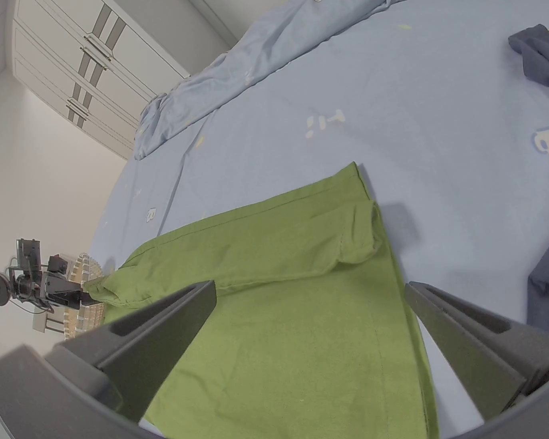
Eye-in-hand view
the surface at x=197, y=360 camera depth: 196 millimeters
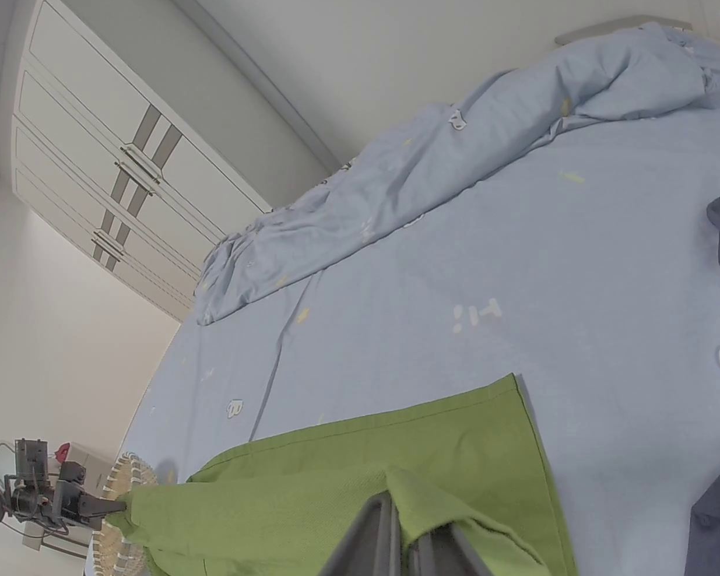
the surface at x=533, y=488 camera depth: 141 millimeters
